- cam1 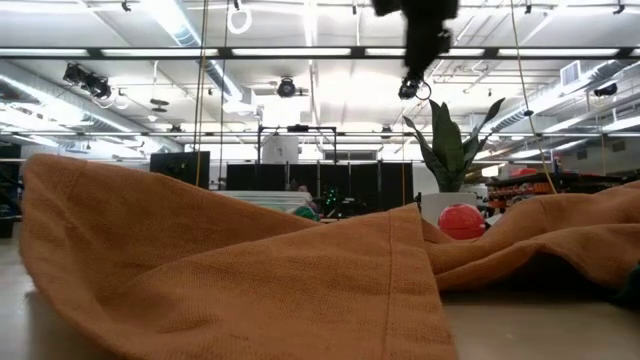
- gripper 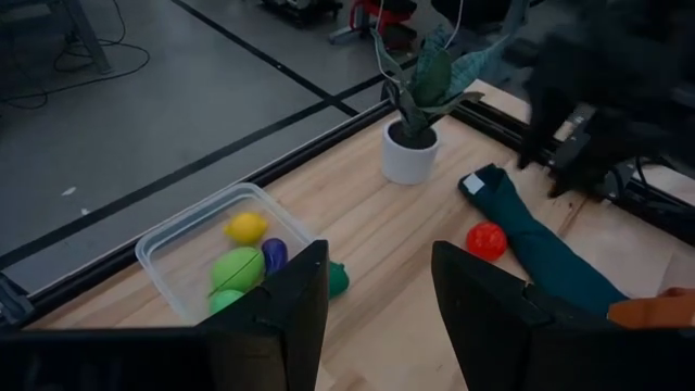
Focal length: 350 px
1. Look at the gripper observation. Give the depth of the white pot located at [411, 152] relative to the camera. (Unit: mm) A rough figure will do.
558
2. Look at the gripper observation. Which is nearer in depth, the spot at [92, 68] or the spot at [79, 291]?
spot at [79, 291]
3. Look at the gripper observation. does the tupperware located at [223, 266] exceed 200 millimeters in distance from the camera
Yes
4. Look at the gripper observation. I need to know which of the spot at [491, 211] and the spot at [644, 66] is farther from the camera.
spot at [491, 211]
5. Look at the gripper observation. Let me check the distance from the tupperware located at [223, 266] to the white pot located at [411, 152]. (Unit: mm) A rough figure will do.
323
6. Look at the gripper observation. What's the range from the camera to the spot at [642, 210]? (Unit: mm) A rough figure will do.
588
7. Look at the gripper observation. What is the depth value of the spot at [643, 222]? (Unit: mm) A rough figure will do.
591
